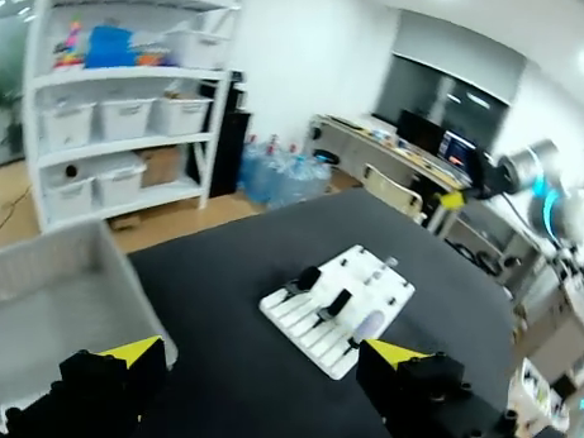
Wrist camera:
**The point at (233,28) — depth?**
126.3 centimeters, roughly.

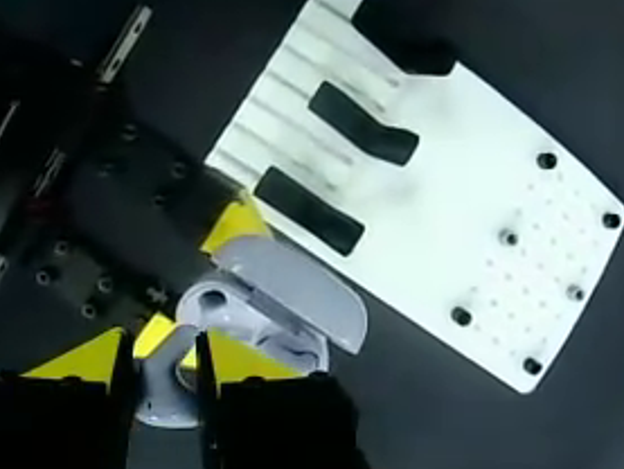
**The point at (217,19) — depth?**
28.7 centimeters, roughly.

